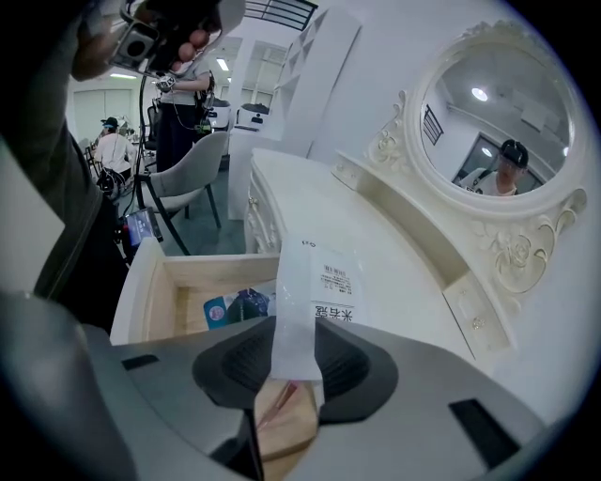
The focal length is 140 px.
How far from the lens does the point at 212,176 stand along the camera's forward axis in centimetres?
64.2

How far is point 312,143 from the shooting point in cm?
96.4

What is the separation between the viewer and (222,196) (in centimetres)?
146.2

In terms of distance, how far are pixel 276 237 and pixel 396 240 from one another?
0.883 ft

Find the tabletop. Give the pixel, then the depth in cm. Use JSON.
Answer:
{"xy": [413, 283], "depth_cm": 19.3}

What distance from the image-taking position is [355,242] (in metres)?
0.218

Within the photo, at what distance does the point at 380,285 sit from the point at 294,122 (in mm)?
1155

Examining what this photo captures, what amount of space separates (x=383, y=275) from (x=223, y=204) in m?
1.588

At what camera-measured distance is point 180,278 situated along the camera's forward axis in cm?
18.7

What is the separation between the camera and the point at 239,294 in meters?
0.237

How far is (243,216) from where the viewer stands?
1288 mm

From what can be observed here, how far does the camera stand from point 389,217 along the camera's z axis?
1.266ft

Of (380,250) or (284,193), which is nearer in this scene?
(380,250)

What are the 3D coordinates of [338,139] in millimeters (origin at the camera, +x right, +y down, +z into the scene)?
(246, -653, 716)

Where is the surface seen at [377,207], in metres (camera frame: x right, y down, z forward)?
(0.260, -0.132, 0.415)

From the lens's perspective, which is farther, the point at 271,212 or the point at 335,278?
the point at 271,212

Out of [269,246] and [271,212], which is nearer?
[271,212]

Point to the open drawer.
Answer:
[150,283]

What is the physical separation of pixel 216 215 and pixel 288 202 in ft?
3.586
